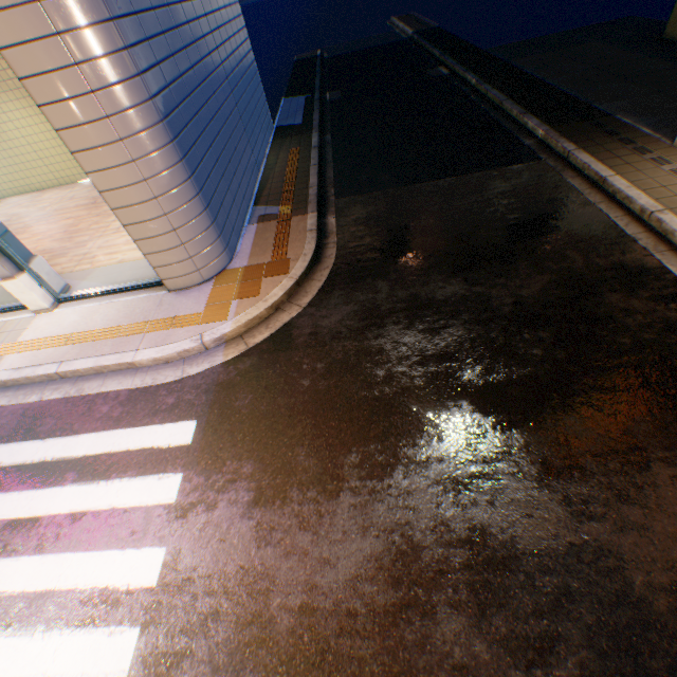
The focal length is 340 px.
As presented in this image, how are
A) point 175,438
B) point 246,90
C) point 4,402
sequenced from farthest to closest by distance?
point 246,90 → point 4,402 → point 175,438

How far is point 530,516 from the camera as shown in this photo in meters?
3.24

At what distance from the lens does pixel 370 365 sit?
4.77 meters

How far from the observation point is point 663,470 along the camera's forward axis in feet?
10.8

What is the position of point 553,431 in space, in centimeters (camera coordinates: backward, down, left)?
(-373, 102, -237)

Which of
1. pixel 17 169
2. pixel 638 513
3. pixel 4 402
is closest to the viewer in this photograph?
pixel 638 513

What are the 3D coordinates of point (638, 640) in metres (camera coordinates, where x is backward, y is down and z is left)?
(-2.59, 2.31, -2.29)

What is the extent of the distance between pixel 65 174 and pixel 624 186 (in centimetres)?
1624

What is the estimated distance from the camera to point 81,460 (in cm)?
457

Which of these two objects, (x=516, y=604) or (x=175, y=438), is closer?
(x=516, y=604)

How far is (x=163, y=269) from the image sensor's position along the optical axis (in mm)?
6102

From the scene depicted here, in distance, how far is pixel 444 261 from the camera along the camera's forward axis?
5992mm

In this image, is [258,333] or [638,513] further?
[258,333]

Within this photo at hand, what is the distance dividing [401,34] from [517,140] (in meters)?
20.1

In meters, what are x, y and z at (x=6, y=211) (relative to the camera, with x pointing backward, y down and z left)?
(-11.72, -4.41, 11.48)

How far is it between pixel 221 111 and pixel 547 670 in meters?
9.82

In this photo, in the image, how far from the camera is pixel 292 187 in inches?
344

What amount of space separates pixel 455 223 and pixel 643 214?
3.00 meters

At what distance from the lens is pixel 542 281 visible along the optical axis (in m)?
5.25

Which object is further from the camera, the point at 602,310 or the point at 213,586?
the point at 602,310

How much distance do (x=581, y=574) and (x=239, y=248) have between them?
7.16 metres

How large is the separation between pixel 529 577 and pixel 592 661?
593 millimetres

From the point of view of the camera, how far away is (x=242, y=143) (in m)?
8.57
